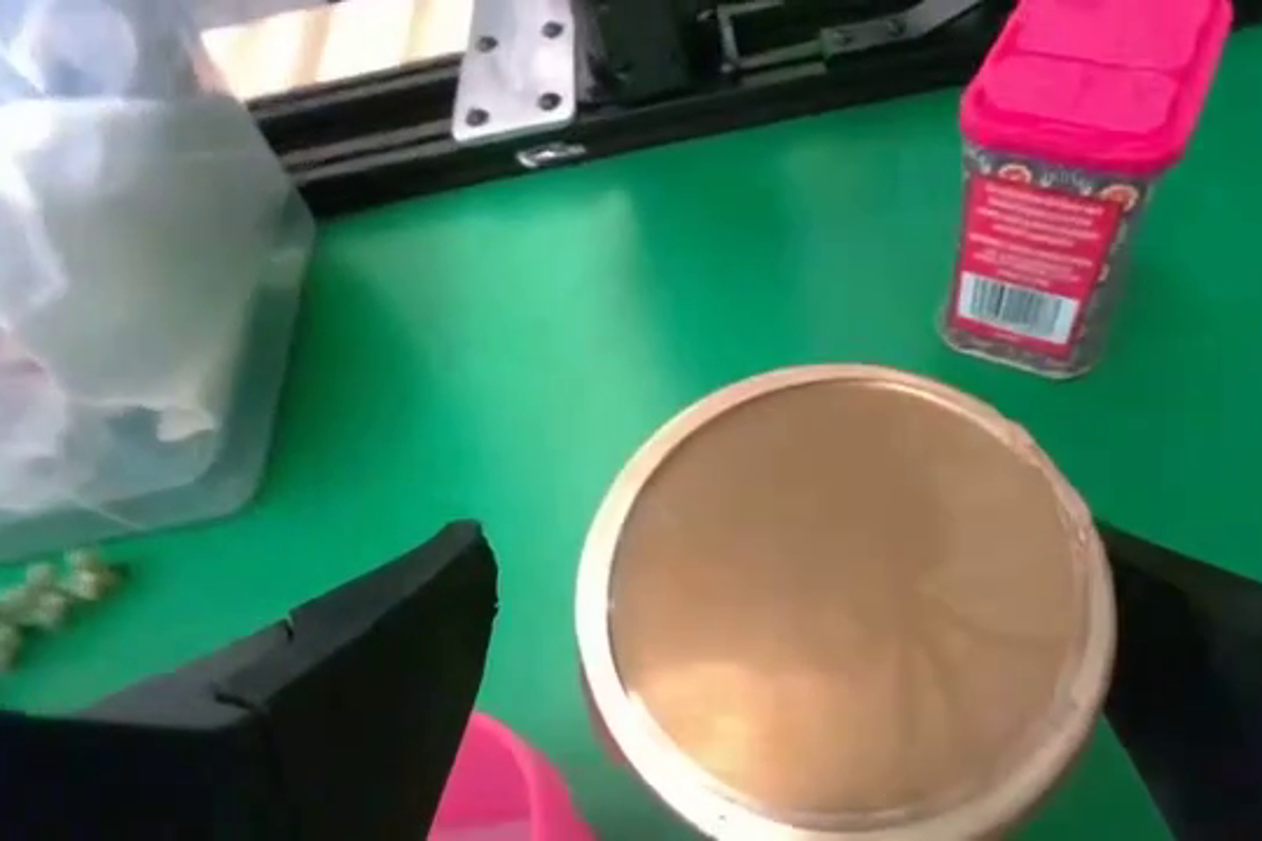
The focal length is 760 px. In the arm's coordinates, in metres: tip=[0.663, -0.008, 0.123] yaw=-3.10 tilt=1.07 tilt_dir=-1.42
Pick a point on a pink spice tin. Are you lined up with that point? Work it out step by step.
Pink spice tin: at (1085, 94)
Spot straight below the gripper: (775, 560)
Error right in the image ~ 0.074 m
Error up in the image ~ 0.106 m
Image right, in the arm's axes = (cos(yaw), sin(yaw)) = (cos(-3.10), sin(-3.10)) = (-0.999, -0.042)
Image up, in the arm's axes = (-sin(yaw), cos(yaw)) = (0.042, -0.999)
Move = error right * image right + error up * image up = 0.074 * (-0.999, -0.042) + 0.106 * (0.042, -0.999) = (-0.069, -0.109) m
Target = tip + move = (0.663, -0.008) + (-0.069, -0.109) = (0.594, -0.117) m
Distance to move = sqrt((-0.069)**2 + (-0.109)**2) = 0.129 m
Lined up (within 0.02 m)? 0.129 >= 0.02, so no
